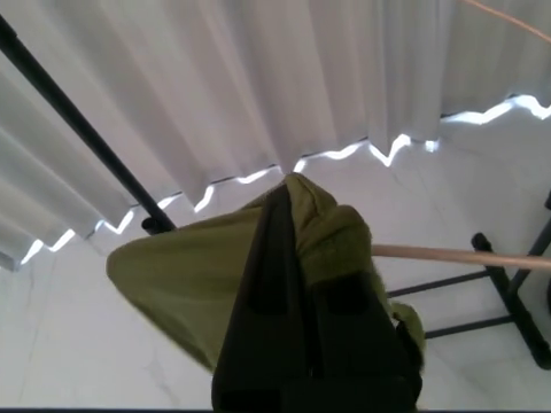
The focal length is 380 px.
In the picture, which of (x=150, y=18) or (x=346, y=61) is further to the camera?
(x=346, y=61)

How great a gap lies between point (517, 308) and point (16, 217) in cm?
180.6

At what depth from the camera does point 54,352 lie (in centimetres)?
135.8

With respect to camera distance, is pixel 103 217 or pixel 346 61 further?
pixel 103 217

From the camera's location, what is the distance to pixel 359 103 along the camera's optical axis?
1357 millimetres

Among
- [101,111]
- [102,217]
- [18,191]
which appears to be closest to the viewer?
[101,111]

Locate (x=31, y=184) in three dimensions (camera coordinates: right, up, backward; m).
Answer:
(-0.927, 0.086, -1.359)

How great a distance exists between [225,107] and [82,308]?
0.976 m

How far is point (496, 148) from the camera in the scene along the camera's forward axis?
53.97 inches

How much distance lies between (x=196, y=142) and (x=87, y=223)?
65.0 centimetres

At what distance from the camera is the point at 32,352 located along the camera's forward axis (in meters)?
1.382

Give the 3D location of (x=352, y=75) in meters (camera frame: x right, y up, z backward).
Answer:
(0.261, 0.443, -1.252)

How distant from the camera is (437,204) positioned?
130.8cm

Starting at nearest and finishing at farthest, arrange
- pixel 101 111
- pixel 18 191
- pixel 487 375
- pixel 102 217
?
pixel 487 375 < pixel 101 111 < pixel 18 191 < pixel 102 217

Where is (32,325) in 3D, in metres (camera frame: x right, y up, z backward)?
(-0.990, -0.485, -1.454)

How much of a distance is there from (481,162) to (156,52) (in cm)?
116.9

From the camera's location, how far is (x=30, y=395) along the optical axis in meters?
1.287

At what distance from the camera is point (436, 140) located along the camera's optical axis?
1.435 metres

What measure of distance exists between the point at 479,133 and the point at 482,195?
0.286 meters

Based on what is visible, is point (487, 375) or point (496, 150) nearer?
point (487, 375)

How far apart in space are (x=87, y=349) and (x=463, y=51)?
167.2 cm

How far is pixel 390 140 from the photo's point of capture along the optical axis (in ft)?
4.633

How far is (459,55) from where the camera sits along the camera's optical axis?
1.233 metres
